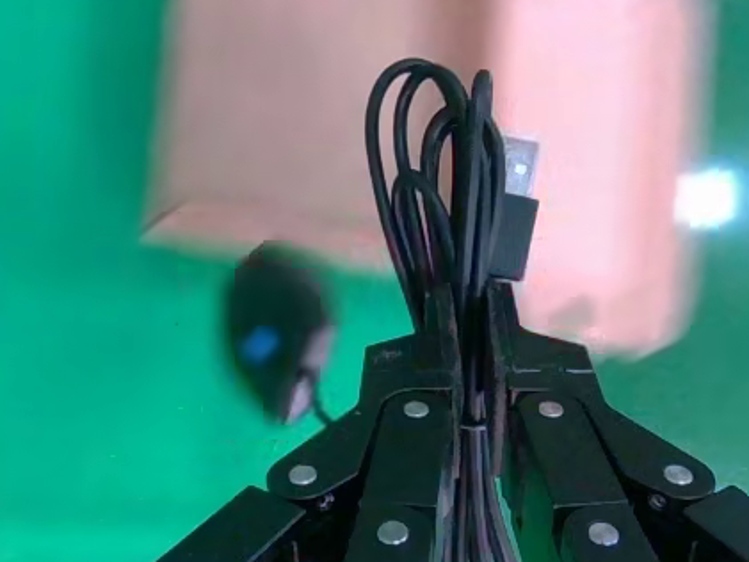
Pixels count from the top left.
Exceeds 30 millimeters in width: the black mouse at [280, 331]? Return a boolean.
True
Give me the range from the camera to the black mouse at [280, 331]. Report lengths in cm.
41.3 centimeters.
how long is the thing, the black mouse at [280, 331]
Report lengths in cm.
9.4 centimeters.
